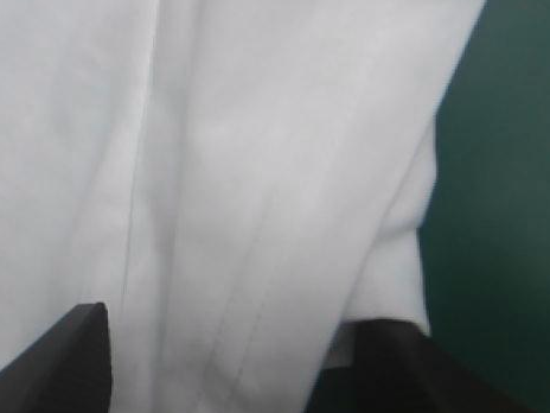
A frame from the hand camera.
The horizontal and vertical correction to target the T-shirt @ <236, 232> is 0.1 cm right and 2.7 cm up.
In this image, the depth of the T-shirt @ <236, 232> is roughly 11.1 cm.
